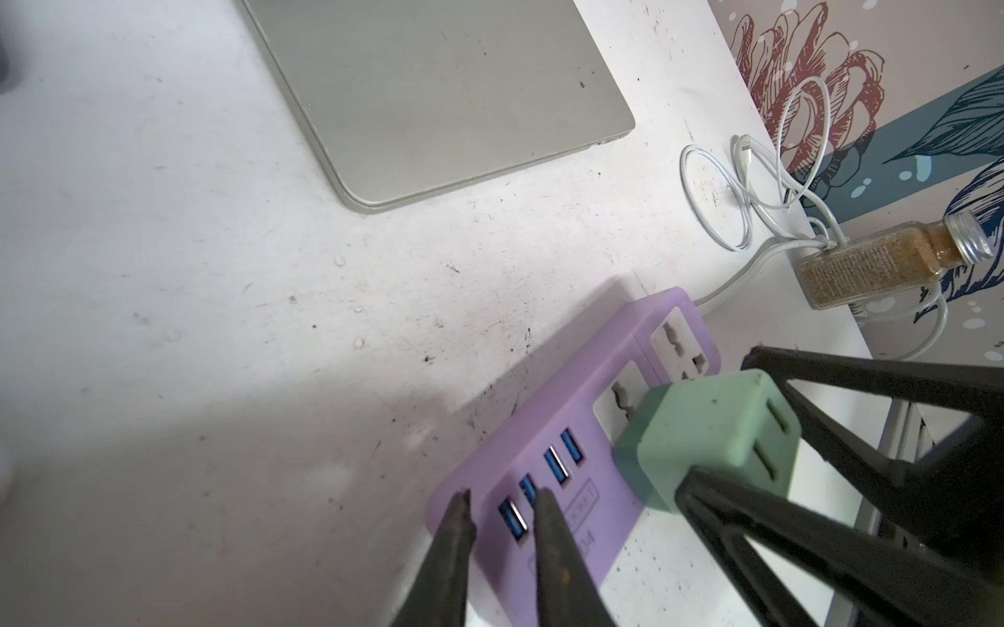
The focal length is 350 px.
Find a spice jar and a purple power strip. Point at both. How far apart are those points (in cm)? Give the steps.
Spice jar: pixel (908, 255), depth ≈ 29.7 cm
Purple power strip: pixel (601, 508), depth ≈ 12.0 cm
Gap in the image plane ≈ 32.8 cm
Depth gap = 29.7 − 12.0 = 17.7 cm
Straight-line distance = √(gap in the image plane² + depth gap²) = √(32.8² + 17.7²) = 37.3 cm
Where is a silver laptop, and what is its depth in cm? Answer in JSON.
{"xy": [437, 94], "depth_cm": 15.6}
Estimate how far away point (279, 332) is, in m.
0.110
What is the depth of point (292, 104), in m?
0.124
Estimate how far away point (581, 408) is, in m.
0.128
